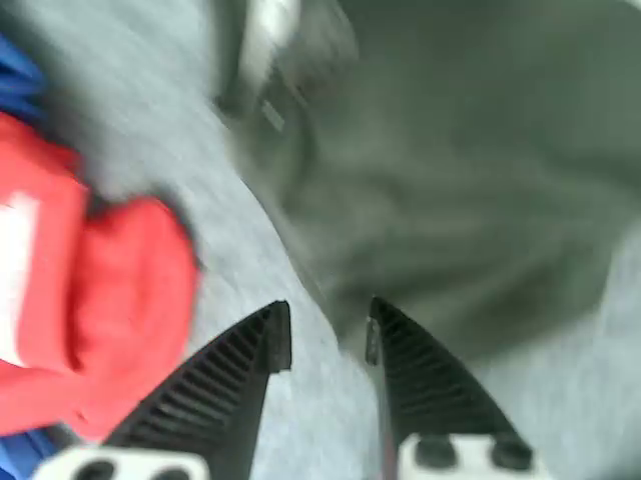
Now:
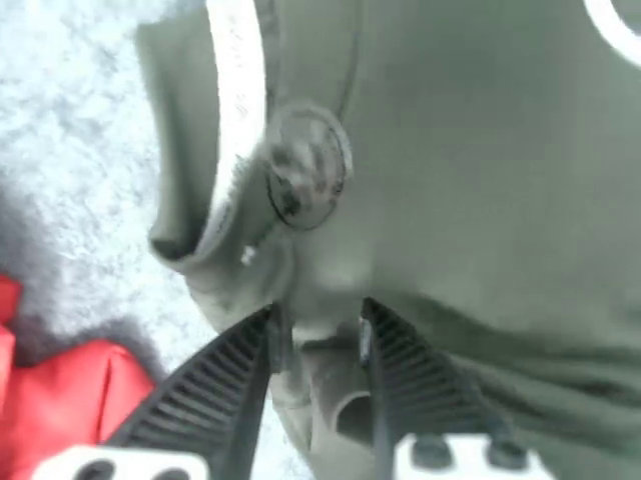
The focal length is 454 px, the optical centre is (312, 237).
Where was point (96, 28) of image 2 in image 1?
out of view
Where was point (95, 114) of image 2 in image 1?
out of view
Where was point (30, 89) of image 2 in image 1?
out of view
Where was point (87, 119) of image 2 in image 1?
out of view
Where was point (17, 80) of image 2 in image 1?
out of view
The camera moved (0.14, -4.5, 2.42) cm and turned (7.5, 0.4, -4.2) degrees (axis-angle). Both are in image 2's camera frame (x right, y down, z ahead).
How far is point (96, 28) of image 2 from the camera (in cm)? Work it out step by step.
Match in image 1: out of view, so can't triangulate
Estimated depth ≈ 10.5 cm
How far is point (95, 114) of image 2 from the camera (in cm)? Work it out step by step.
Match in image 1: out of view, so can't triangulate
Estimated depth ≈ 11.4 cm
